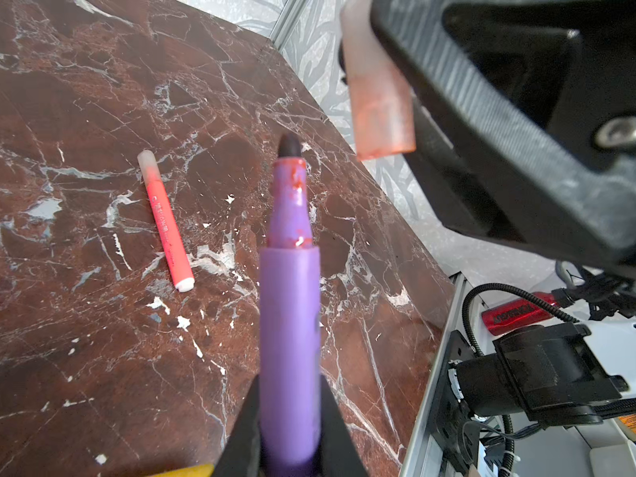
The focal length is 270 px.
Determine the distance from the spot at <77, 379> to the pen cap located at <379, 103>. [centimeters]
That's roughly 20.5cm.
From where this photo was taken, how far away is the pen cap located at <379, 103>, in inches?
The camera is 2.6in from the pen cap located at <379, 103>.
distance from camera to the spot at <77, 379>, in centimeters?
About 14.3cm from the camera.
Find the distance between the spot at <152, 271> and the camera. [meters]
0.203m from the camera.
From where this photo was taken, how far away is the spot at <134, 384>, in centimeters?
That's 16.1cm.
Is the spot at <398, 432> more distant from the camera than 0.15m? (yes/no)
Yes.
